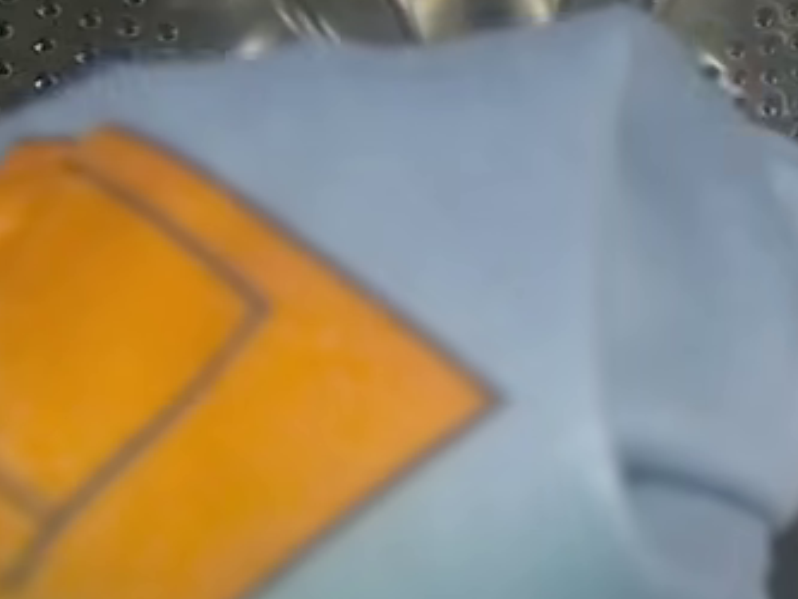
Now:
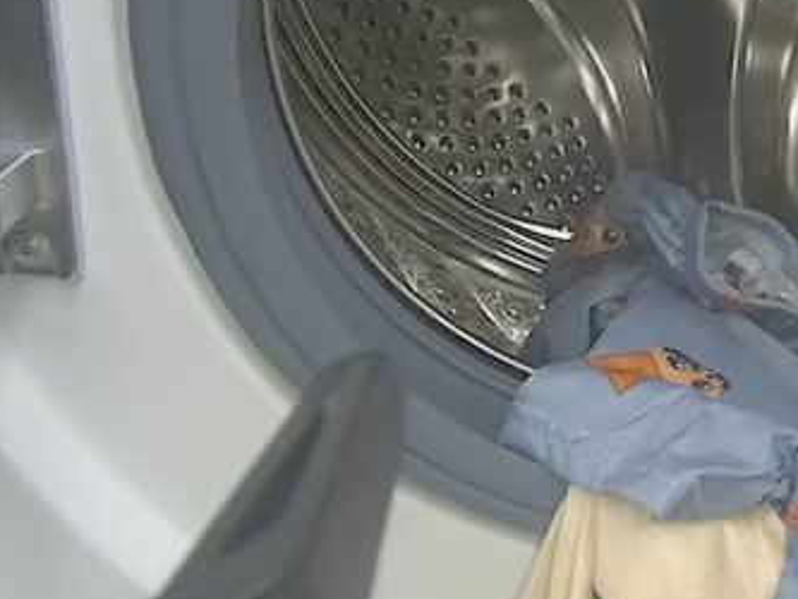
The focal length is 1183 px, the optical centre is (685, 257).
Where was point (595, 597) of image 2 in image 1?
out of view
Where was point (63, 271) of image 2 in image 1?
out of view
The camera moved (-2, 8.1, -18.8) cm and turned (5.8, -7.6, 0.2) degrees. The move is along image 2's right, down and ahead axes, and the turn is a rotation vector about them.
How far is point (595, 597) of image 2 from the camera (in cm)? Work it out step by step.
Same point in image 1: out of view, so can't triangulate
Depth ≈ 37.3 cm
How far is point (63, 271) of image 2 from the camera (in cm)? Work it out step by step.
Same point in image 1: out of view, so can't triangulate
Depth ≈ 34.1 cm
